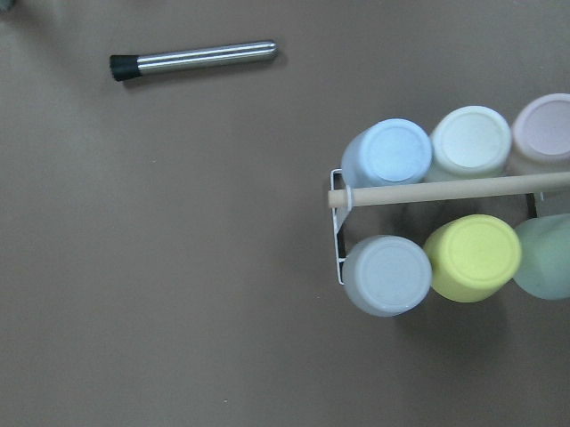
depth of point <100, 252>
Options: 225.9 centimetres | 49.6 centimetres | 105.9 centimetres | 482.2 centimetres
49.6 centimetres

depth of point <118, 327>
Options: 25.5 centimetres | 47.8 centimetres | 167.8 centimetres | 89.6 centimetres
47.8 centimetres

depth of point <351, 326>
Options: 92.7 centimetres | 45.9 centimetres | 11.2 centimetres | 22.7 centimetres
45.9 centimetres

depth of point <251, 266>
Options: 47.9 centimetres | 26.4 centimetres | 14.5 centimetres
47.9 centimetres

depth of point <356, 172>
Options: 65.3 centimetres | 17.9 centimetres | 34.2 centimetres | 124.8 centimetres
34.2 centimetres

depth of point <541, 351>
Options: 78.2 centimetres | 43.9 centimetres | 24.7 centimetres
43.9 centimetres

